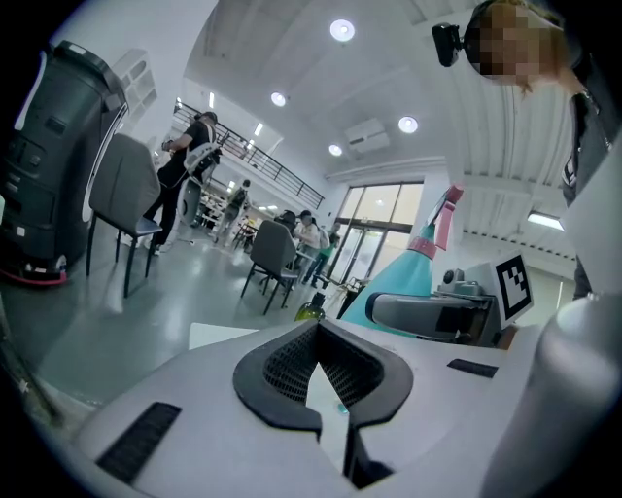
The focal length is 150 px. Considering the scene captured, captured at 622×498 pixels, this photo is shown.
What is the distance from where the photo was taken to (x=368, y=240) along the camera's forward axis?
198.08 inches

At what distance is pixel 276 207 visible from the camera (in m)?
6.304

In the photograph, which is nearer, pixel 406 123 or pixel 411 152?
pixel 406 123

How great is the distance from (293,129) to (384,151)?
376.6 centimetres

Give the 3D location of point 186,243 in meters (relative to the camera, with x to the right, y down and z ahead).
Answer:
(-2.087, -0.069, 1.923)

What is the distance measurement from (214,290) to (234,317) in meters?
0.415

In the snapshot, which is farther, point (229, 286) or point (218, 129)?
point (218, 129)

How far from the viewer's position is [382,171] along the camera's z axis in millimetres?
4984

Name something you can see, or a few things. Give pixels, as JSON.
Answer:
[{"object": "spray bottle", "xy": [413, 277]}]

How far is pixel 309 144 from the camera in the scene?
19.093 feet

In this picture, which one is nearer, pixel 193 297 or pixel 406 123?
pixel 193 297

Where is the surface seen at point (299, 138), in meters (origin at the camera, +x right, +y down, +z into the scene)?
(-0.696, -4.734, 5.502)

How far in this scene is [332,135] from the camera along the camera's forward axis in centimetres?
514.0

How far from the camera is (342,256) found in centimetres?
561.2

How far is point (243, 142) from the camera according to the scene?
481.0cm

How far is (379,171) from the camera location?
506.3cm

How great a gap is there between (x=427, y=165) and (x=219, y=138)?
734.0 centimetres

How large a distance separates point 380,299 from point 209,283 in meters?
1.662
